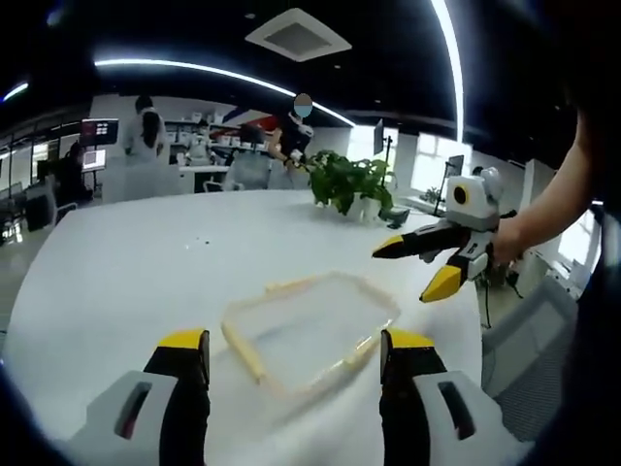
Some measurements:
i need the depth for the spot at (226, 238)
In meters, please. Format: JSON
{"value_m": 0.484}
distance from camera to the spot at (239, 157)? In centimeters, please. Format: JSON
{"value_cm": 239.7}
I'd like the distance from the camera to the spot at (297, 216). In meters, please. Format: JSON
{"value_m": 0.763}
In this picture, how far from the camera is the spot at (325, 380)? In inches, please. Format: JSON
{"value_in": 7.0}
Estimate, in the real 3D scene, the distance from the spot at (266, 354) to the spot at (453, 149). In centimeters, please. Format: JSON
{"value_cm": 599.2}
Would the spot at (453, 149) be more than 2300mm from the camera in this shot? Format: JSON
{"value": true}
